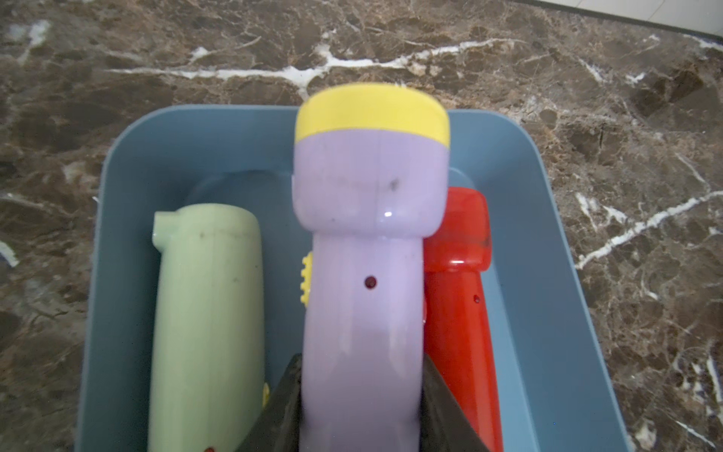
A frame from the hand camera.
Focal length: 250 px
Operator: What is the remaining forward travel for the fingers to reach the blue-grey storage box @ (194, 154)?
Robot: 2.1 inches
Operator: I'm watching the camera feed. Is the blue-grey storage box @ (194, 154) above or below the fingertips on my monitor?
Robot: Above
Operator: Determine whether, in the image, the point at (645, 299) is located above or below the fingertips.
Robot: Above
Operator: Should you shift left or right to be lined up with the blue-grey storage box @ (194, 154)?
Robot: Left
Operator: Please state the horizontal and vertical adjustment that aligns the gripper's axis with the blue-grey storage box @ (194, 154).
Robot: 2.9 inches to the left, 2.5 inches up
